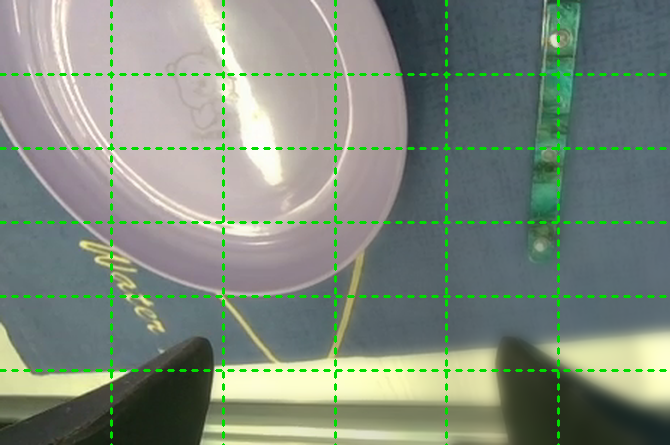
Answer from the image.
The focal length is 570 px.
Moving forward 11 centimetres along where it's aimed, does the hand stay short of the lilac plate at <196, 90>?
Yes.
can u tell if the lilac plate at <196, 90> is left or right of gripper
Hmm, left.
